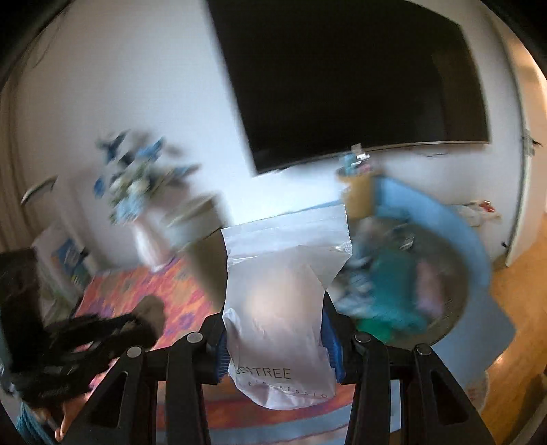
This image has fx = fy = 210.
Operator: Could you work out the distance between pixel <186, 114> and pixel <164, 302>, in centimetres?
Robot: Around 48.8cm.
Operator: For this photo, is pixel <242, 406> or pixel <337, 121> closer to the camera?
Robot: It's pixel <242, 406>.
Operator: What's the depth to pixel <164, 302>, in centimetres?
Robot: Roughly 41.1cm.
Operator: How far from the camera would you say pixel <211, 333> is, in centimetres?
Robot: Maybe 8.3cm.
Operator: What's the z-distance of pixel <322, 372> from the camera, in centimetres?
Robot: 8.4cm from the camera.
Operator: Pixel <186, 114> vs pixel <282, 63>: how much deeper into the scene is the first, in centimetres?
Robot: Something like 11.4cm.
